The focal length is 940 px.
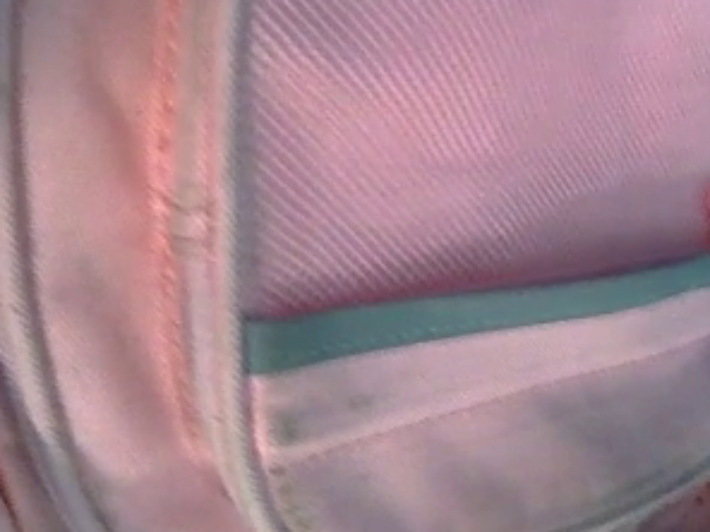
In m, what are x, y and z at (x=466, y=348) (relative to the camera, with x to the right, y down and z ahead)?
(0.021, 0.016, 0.185)

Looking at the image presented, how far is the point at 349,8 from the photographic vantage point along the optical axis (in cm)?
15.1

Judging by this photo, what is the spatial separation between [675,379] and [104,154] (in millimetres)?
168

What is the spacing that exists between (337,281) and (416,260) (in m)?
0.020

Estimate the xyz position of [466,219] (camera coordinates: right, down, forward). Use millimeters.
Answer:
(21, -9, 184)

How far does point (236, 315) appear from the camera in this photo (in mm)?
149

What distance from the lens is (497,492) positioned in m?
0.204

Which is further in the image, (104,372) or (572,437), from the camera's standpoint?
(572,437)

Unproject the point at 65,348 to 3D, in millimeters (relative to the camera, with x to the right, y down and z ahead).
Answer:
(-47, 13, 149)

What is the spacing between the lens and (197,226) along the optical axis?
0.146 meters

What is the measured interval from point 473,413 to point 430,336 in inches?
1.10

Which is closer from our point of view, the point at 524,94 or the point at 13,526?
the point at 13,526

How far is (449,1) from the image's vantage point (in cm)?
16.8

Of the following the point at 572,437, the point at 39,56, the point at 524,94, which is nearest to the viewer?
the point at 39,56

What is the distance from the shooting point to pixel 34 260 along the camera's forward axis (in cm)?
14.3

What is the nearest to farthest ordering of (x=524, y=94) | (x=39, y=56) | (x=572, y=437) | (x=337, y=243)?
(x=39, y=56)
(x=337, y=243)
(x=524, y=94)
(x=572, y=437)

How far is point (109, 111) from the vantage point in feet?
0.470

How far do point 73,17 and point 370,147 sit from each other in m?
0.053

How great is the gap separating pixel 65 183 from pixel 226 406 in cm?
4.5

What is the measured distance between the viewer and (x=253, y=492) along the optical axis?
0.522 ft

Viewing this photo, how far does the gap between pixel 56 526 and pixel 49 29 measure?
8.8 centimetres

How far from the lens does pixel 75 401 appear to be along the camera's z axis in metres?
0.152

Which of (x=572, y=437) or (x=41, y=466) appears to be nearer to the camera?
(x=41, y=466)
